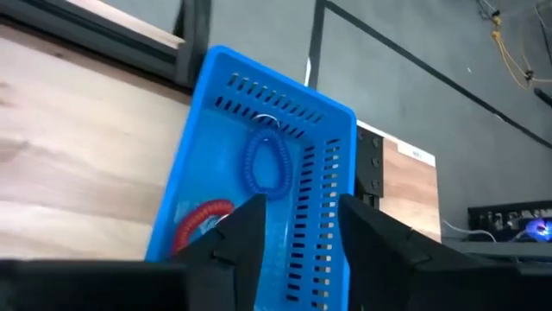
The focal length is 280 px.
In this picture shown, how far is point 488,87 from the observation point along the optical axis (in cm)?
253.3

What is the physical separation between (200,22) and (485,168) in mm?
2540

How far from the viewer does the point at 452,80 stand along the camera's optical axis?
223.2 cm

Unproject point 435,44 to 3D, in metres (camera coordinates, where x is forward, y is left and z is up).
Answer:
(2.257, -1.290, 0.918)

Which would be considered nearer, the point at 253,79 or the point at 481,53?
the point at 253,79

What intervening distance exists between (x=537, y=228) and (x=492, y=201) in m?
0.602

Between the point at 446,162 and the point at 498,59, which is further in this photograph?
the point at 498,59

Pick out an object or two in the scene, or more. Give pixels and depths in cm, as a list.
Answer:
- blue basket (278, 226): 21.4 cm

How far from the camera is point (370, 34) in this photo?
6.037 ft

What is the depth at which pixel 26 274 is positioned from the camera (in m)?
0.035

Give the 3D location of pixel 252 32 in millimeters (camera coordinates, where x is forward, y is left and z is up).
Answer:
(1368, 120, 613)

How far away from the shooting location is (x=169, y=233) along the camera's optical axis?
0.561ft

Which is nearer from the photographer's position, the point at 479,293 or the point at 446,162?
the point at 479,293

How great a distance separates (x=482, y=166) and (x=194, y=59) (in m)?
2.508

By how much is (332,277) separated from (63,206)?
0.162 m

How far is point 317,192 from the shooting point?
208 mm

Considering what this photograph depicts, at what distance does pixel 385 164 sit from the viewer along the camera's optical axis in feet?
0.980

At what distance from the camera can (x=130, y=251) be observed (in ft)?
0.546
